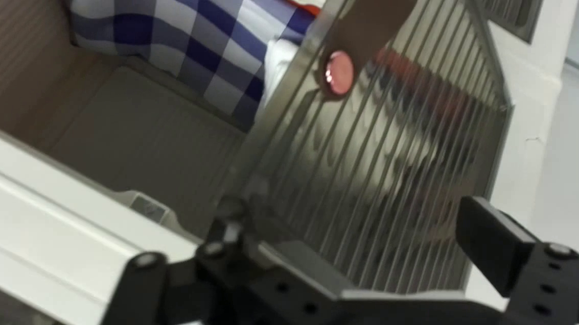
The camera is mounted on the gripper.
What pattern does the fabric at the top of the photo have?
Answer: It has a blue and white checked pattern.
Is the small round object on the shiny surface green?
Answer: No, it's red.
is the blue checked cloth seen at (175, 28) behind the spot at (181, 303) depth-wise
(Y/N)
Answer: Y
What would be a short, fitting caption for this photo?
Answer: Gripper near a cloth and a ribbed metallic surface
